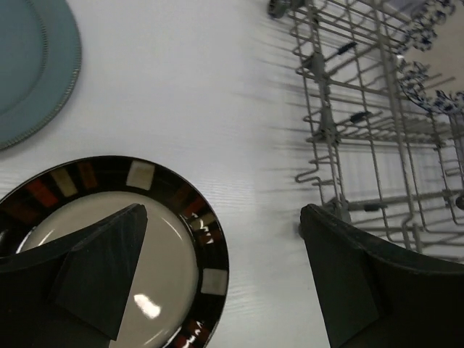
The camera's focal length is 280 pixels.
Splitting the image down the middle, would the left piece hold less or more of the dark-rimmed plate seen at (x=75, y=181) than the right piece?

more

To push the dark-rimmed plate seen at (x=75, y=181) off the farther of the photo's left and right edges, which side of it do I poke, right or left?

left

